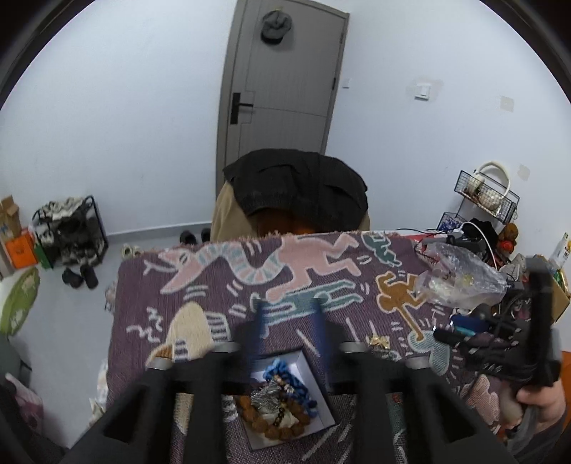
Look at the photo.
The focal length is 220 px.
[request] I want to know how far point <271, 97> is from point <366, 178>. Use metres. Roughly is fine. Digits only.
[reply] 0.9
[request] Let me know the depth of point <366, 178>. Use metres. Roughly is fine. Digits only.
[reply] 1.3
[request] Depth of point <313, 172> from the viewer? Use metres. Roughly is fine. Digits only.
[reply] 0.7
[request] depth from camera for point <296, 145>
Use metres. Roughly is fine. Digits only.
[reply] 1.6
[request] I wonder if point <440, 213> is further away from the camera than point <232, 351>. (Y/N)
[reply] Y
